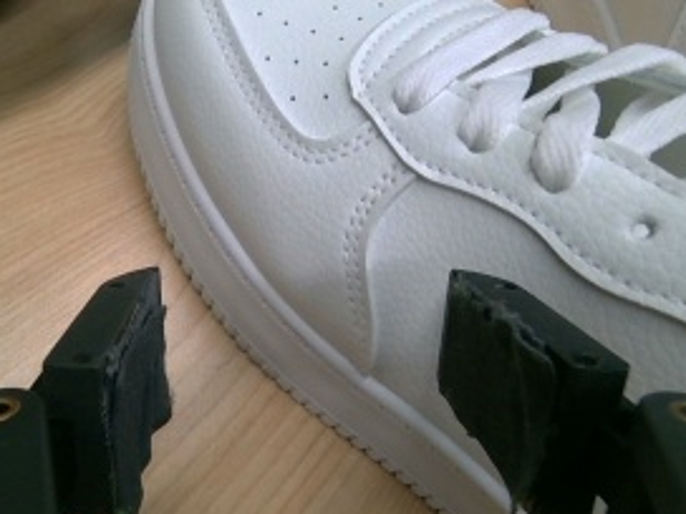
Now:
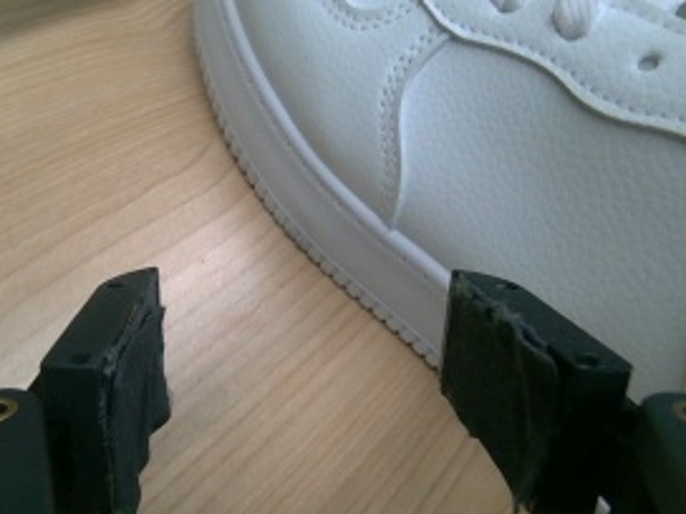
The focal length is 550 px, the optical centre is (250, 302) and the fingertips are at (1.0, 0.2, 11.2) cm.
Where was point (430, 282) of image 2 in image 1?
[413, 433]
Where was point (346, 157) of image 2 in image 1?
[311, 301]
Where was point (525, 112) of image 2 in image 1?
[507, 267]
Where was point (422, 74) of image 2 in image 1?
[388, 216]
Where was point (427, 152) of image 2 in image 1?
[399, 303]
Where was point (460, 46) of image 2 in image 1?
[428, 187]
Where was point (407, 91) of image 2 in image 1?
[372, 236]
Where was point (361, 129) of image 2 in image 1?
[325, 275]
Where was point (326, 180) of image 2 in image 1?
[290, 320]
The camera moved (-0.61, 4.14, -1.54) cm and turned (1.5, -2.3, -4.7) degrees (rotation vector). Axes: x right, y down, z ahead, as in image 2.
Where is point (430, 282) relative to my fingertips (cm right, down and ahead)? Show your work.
In image 1: (413, 433)
Lens distortion: small
With the camera's turn undone = (413, 433) rotated by (-1.5, 2.3, 4.7) degrees = (426, 464)
Disparity in y = 464 − 282 = 182 px
Pixels from centre = 464 − 302 = 162 px
Depth = (focal length × move down − pixels from centre × move ahead) ÷ disparity = (550 × 4.14 − 162 × (-1.54)) ÷ 182 = (2277 − (-249.48)) ÷ 182 = 2526.48 ÷ 182 = 13.9 cm
Right of the camera = (x − centre x) × depth ÷ focal length = (430 − 250) × 13.9 ÷ 550 = 4.5 cm
Down from the camera = (y − centre y) × depth ÷ focal length = (282 − 302) × 13.9 ÷ 550 = -0.5 cm
From the fingertips = (right, down, depth) − fingertips = (4.5, -0.5, 13.9) − (1.0, 0.2, 11.2) = (3.5, -0.7, 2.7) cm
Between the fingers? no
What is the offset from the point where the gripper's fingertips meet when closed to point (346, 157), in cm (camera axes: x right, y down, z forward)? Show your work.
In image 1: (311, 301)
Lens distortion: small
With the camera's turn undone = (311, 301) rotated by (-1.5, 2.3, 4.7) degrees = (333, 321)
Disparity in y = 321 − 157 = 164 px
Pixels from centre = 321 − 302 = 19 px
Depth = (focal length × move down − pixels from centre × move ahead) ÷ disparity = (550 × 4.14 − 19 × (-1.54)) ÷ 164 = (2277 − (-29.26)) ÷ 164 = 2306.26 ÷ 164 = 14.1 cm
Right of the camera = (x − centre x) × depth ÷ focal length = (346 − 250) × 14.1 ÷ 550 = 2.5 cm
Down from the camera = (y − centre y) × depth ÷ focal length = (157 − 302) × 14.1 ÷ 550 = -3.7 cm
From the fingertips = (right, down, depth) − fingertips = (2.5, -3.7, 14.1) − (1.0, 0.2, 11.2) = (1.5, -3.9, 2.9) cm
Between the fingers? no
